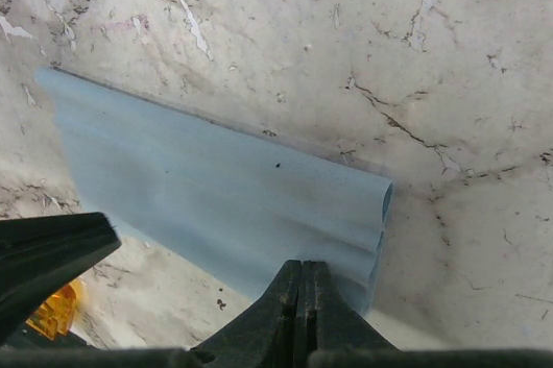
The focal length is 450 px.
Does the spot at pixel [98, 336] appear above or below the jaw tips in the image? Below
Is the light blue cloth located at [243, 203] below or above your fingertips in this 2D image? Above
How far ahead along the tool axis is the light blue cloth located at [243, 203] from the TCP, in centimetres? 1.8 cm
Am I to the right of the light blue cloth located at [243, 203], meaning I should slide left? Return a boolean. True
